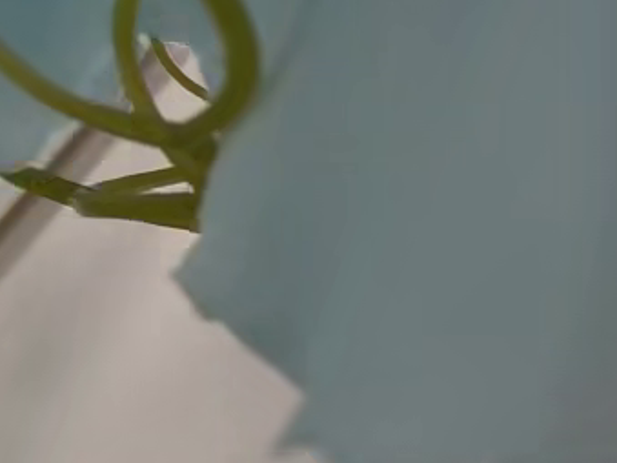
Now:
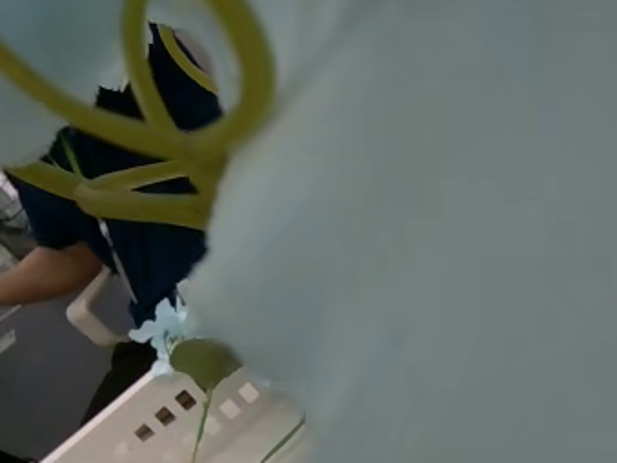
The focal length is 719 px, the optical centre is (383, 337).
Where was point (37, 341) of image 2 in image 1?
out of view
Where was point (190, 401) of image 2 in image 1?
out of view
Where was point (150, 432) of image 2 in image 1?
out of view
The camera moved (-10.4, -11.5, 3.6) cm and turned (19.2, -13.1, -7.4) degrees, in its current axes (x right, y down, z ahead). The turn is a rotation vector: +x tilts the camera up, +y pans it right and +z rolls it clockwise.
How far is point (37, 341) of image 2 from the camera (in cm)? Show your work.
Same point in image 1: out of view, so can't triangulate
Estimated depth ≈ 199.0 cm
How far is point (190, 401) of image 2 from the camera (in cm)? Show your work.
Same point in image 1: out of view, so can't triangulate
Estimated depth ≈ 70.9 cm
